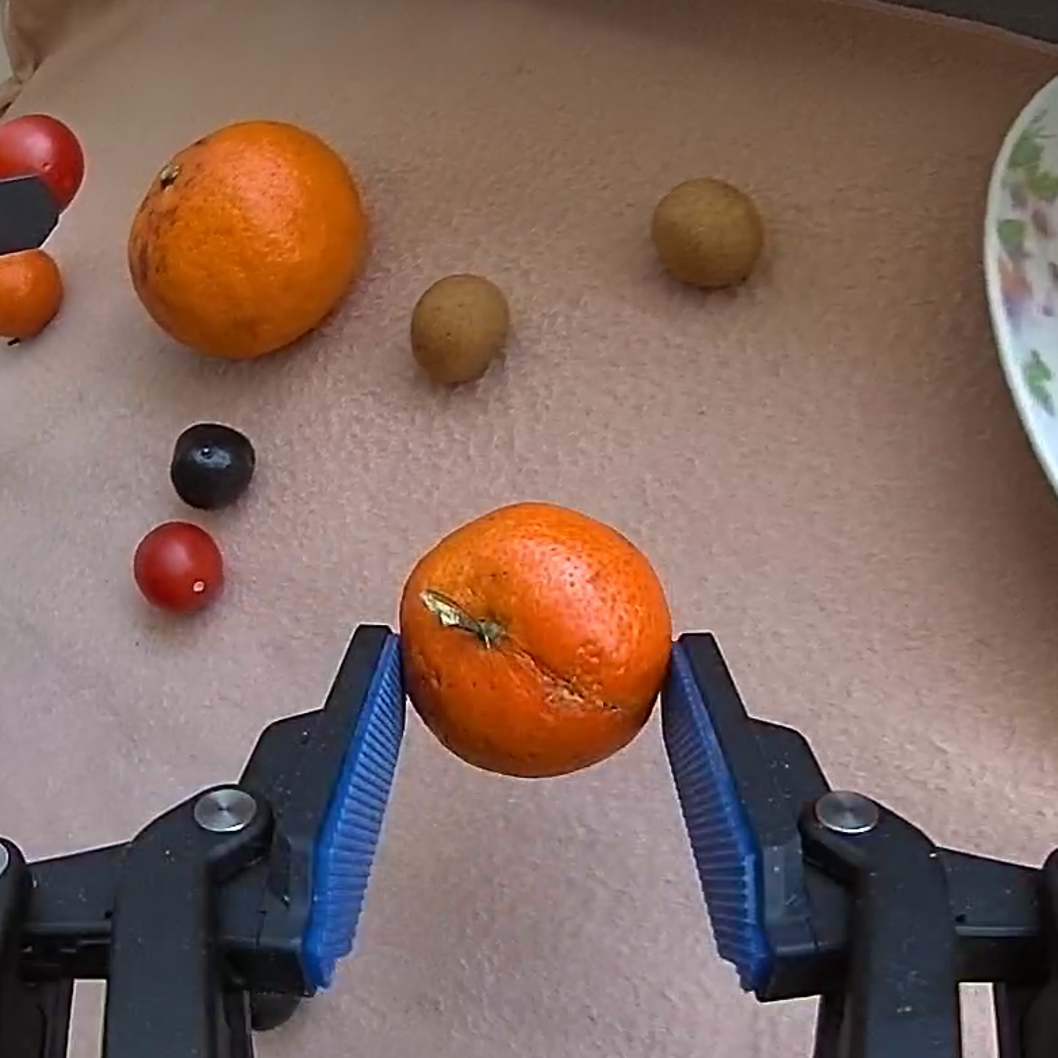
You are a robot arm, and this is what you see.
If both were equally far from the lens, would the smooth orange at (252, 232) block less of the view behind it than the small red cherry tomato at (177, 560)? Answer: no
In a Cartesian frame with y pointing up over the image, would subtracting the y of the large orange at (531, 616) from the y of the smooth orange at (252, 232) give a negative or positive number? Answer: positive
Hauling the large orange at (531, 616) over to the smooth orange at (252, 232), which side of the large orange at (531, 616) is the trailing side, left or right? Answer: right
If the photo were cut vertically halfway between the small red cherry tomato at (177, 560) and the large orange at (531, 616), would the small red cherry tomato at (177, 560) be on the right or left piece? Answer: left
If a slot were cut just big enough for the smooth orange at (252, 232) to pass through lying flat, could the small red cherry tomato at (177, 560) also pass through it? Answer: yes
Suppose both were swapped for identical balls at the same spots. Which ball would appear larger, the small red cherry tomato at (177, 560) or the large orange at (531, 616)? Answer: the large orange
